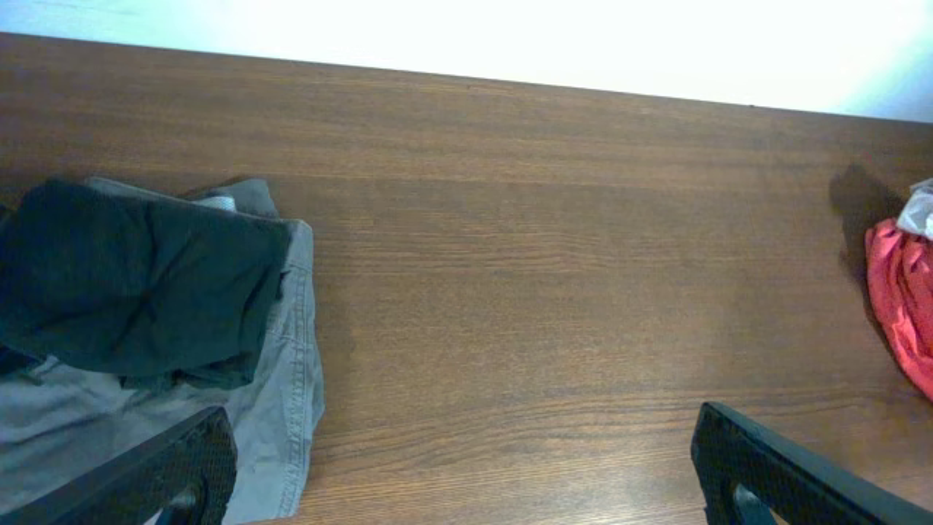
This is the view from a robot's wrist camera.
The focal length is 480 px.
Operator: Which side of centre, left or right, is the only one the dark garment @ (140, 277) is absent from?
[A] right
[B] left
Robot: A
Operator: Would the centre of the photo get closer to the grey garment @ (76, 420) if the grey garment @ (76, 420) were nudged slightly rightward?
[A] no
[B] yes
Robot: B
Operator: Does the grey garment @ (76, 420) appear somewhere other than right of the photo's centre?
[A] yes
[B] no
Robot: A
